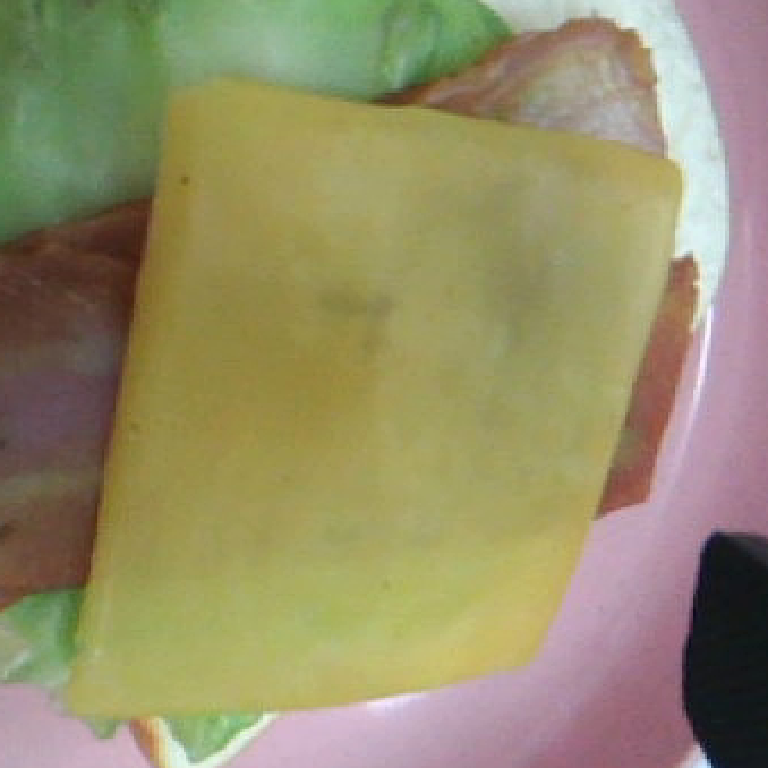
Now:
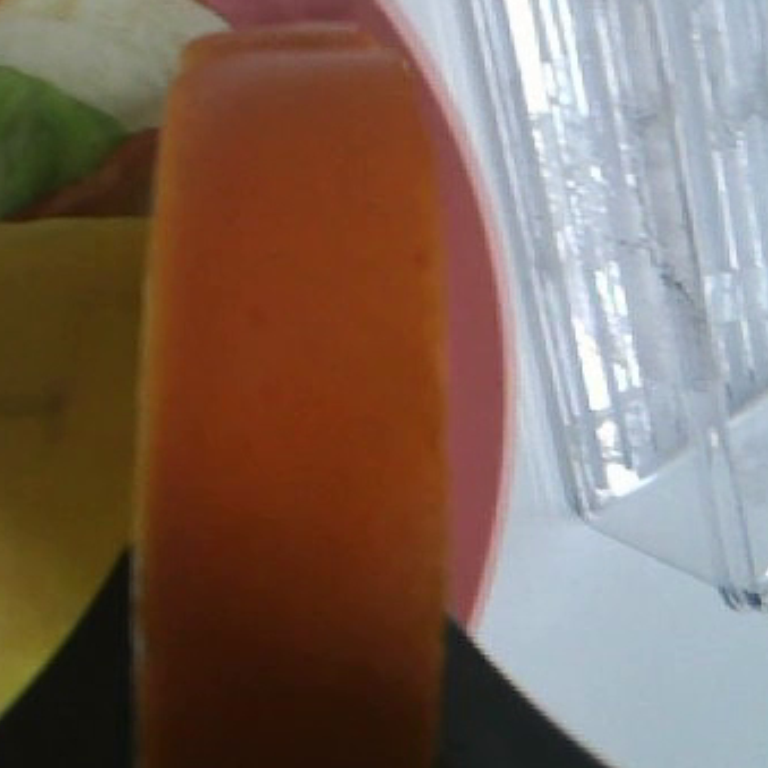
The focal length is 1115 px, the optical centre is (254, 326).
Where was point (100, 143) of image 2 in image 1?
[482, 39]
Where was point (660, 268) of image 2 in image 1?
out of view
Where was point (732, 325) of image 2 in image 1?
out of view
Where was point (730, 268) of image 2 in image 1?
out of view
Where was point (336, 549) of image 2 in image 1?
moved
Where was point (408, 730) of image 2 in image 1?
on the gripper
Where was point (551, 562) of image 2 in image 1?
out of view
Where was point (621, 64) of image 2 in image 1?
out of view
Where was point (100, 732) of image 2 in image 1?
on the gripper
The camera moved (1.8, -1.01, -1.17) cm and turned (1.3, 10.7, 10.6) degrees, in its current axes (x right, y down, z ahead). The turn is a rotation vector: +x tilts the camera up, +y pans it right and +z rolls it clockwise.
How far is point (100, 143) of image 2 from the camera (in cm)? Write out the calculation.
In image 1: (482, 39)
Lens distortion: small
Corrected for the turn = (482, 39) rotated by (-1.3, -10.7, -10.6) degrees = (218, 53)
Shift in x = 218 - 100 = 118 px
Pixels from centre = 218 - 254 = -36 px
Depth = (focal length * move right - pixels from centre * move ahead) / shift = (1115 * 1.8 - (-36) * (-1.17)) / 118 = (2007 - 42.12) / 118 = 1964.88 / 118 = 16.7 cm
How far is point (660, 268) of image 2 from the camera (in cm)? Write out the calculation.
In image 1: out of view, so can't triangulate
Estimated depth: about 22.7 cm
